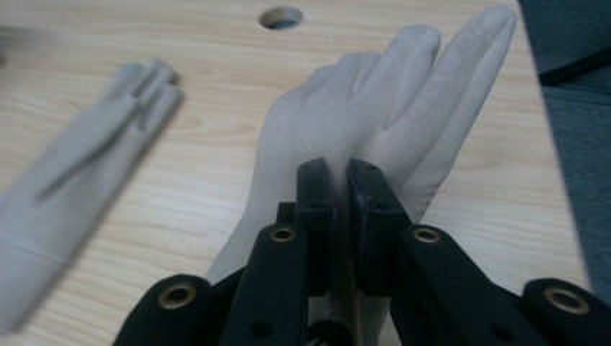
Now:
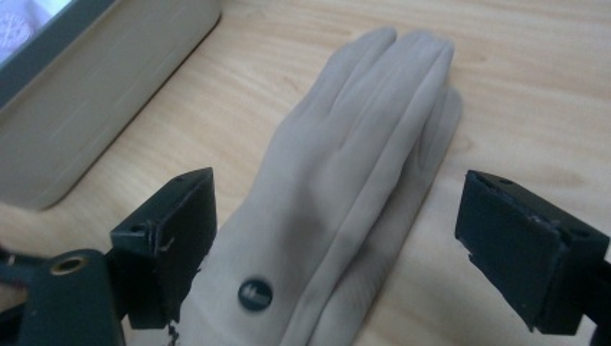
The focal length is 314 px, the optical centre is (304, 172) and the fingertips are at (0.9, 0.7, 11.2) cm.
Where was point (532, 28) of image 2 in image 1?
[238, 53]
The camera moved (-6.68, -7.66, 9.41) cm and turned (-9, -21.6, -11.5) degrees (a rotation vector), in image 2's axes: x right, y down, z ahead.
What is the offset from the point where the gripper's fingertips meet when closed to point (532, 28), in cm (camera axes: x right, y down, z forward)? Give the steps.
Same point in image 1: (238, 53)
Lens distortion: small
Corrected for the turn = (238, 53) rotated by (9, 21.6, 11.5) degrees = (390, -8)
Disparity in x = 390 - 532 = -142 px
Pixels from centre = 390 - 304 = 86 px
Depth = (focal length * move right - pixels from centre * move ahead) / disparity = (314 * (-6.68) - 86 * 9.41) / (-142) = (-2097.52 - 809.26) / (-142) = -2906.78 / (-142) = 20.5 cm
Right of the camera: about 15.0 cm
Down from the camera: about -9.5 cm
Offset = (right, down, depth) - fingertips = (15.0, -9.5, 20.5) - (0.9, 0.7, 11.2) = (14.1, -10.2, 9.3) cm
Would the fingertips close on that exact spot? no
